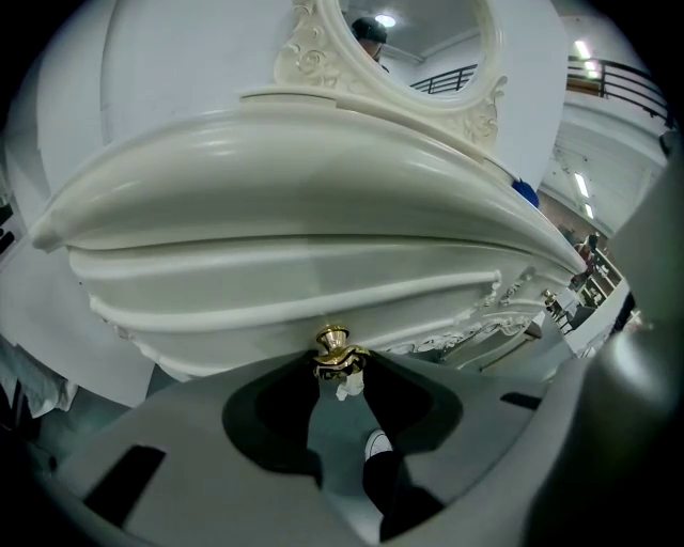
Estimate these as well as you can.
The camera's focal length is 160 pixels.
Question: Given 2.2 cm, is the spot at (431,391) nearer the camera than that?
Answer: no

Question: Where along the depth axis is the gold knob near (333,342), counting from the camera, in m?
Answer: 0.094 m, roughly.

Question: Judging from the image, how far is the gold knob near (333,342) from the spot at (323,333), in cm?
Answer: Around 0.8 cm.

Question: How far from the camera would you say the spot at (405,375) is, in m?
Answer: Depth: 0.063 m.

